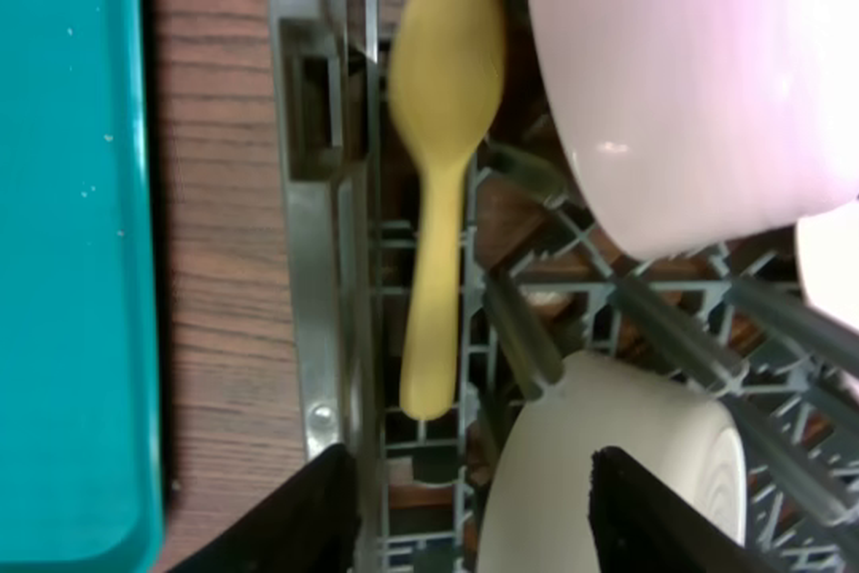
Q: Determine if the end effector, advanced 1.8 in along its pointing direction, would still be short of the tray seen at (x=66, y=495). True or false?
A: true
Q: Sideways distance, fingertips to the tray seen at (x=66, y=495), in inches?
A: 7.1 left
